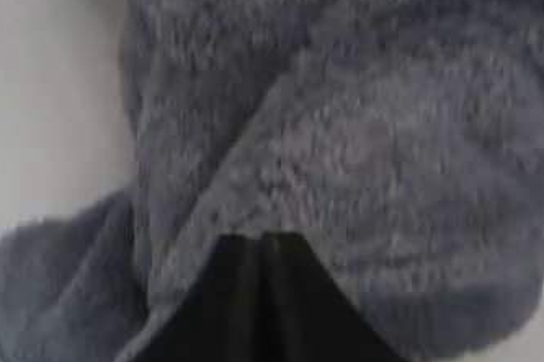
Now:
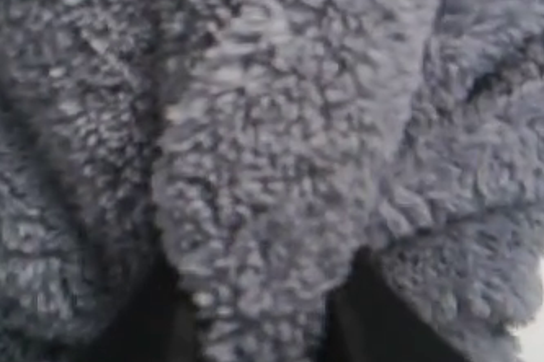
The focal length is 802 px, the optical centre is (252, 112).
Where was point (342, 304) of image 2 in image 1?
on the gripper
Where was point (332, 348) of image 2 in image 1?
on the gripper
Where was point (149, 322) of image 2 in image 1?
on the gripper
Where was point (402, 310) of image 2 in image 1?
on the gripper
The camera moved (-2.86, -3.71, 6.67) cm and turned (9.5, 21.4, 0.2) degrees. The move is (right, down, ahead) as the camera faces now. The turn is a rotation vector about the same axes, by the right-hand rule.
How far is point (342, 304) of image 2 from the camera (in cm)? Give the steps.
In image 1: it moves with the camera, so can't triangulate
Depth by eye ≈ 9.3 cm
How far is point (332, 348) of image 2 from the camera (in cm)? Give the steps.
In image 1: it moves with the camera, so can't triangulate
Depth by eye ≈ 9.1 cm
